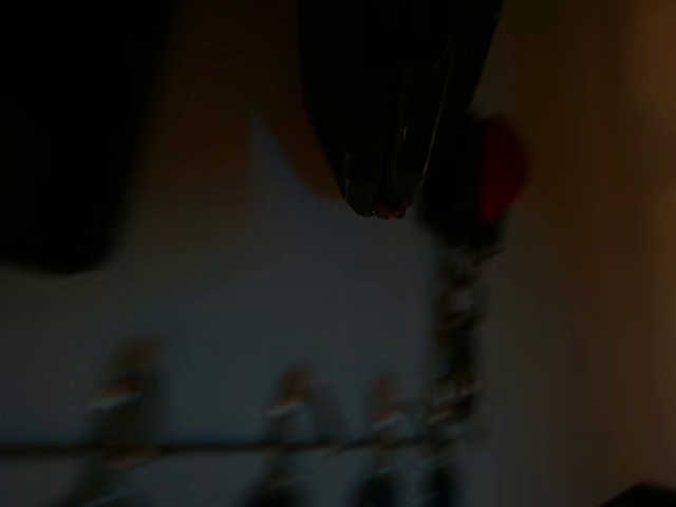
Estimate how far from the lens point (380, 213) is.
9.2 cm

